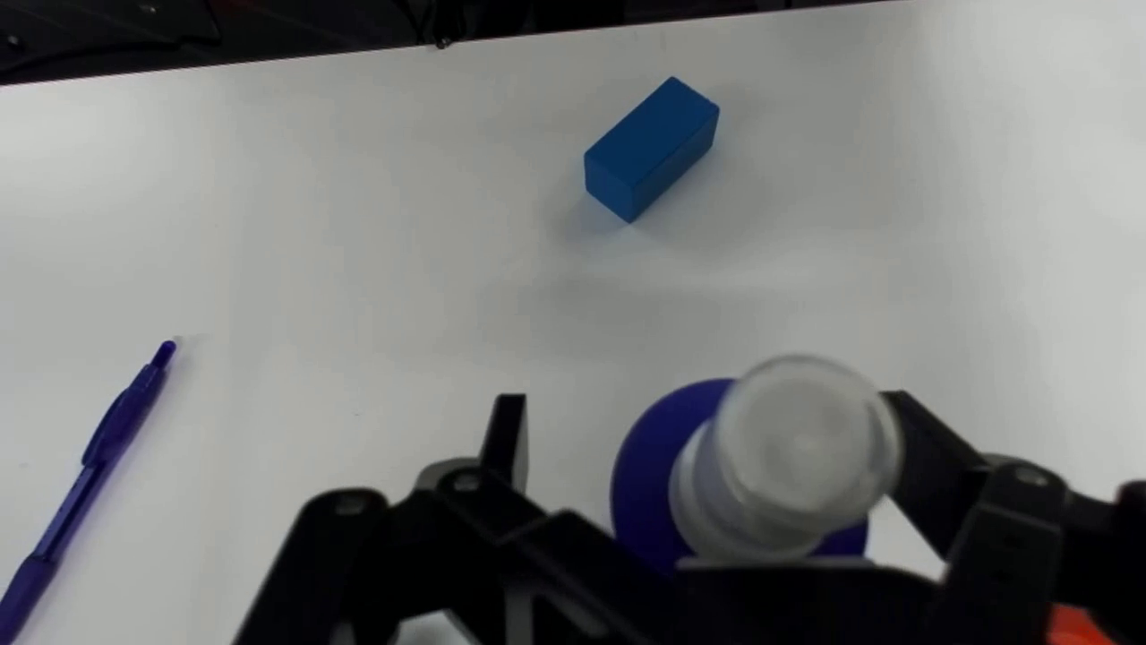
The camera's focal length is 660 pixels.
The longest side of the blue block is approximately 6.7 cm.
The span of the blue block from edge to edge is 3.7 cm.
